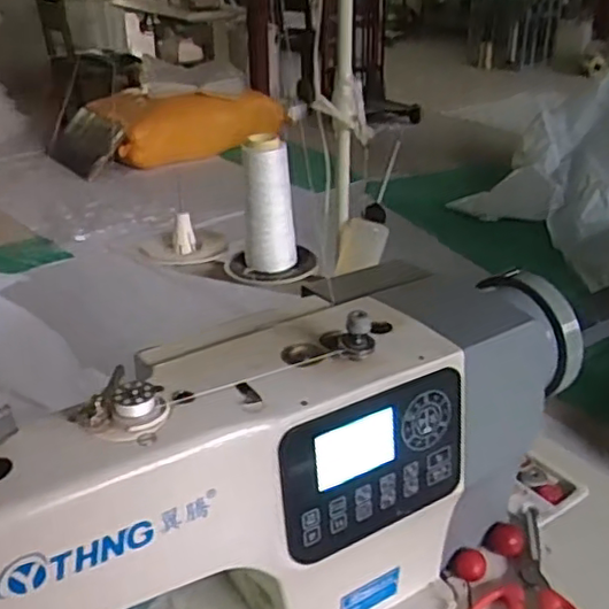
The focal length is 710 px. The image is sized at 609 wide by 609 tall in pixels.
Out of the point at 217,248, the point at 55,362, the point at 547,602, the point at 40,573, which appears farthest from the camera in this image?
the point at 55,362

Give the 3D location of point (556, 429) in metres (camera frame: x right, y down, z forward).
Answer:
(0.707, 0.350, 1.984)

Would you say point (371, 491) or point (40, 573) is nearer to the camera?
point (40, 573)

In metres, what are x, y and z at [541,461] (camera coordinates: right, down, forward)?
(0.243, 0.161, 0.726)

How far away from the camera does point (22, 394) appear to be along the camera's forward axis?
3.515ft

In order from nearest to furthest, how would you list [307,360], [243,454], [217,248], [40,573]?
[40,573] → [243,454] → [307,360] → [217,248]

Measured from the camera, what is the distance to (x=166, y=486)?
0.401 metres

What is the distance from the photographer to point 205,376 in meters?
0.467

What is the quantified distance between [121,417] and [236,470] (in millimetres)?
75

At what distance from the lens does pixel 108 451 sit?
40.1 cm

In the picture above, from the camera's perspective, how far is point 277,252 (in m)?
0.906

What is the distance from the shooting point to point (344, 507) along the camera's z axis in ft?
1.546

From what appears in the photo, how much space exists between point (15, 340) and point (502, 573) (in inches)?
33.71

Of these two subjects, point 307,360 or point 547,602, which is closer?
point 307,360

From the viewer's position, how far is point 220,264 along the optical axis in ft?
3.161

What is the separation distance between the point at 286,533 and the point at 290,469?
4.7 centimetres

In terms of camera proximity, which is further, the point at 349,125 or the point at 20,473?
the point at 349,125

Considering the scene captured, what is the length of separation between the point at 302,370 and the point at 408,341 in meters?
0.086

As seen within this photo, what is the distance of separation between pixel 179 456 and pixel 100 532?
5.7 cm

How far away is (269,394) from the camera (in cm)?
44.5

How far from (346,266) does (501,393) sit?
307 millimetres

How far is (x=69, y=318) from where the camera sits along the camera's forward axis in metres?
2.769

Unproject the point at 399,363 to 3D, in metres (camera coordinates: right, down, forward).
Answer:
(0.065, 0.040, 0.483)
